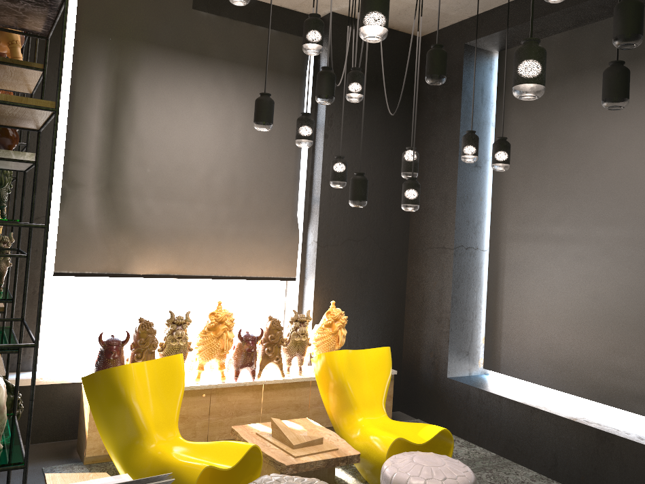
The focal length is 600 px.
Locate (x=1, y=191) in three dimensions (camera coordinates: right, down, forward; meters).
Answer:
(-1.43, -0.23, 2.67)

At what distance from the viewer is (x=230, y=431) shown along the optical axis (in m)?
4.95

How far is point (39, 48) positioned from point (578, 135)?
4.47 m

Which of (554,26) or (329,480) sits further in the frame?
(554,26)

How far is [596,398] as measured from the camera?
192 inches

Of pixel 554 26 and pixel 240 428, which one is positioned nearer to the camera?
pixel 240 428

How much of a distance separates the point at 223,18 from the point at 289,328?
287 cm

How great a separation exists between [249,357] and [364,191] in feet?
5.95

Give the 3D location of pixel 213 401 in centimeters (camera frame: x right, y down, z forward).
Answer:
(-87, 126, 487)

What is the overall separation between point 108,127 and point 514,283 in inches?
152

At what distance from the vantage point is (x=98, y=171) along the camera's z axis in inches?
194

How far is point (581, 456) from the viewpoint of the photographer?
4.49 meters

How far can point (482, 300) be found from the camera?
234 inches

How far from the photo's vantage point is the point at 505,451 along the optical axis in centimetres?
510

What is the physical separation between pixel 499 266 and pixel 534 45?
148 inches

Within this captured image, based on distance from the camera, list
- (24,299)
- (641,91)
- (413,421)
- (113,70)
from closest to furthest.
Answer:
1. (24,299)
2. (641,91)
3. (113,70)
4. (413,421)

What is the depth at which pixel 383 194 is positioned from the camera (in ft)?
20.1

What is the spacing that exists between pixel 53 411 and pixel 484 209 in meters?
4.21

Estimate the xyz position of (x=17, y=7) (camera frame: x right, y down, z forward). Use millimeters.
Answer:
(-958, -737, 1851)

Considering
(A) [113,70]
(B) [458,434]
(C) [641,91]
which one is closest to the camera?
(C) [641,91]

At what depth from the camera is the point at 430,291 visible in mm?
5987

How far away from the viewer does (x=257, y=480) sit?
3.47 metres
